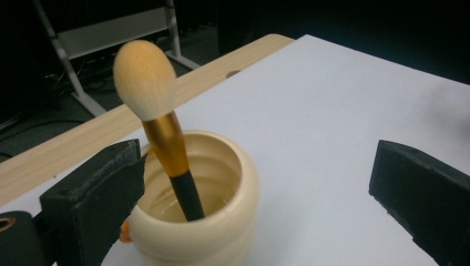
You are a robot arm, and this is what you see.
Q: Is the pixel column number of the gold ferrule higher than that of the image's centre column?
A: no
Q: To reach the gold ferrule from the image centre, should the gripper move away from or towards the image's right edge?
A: away from
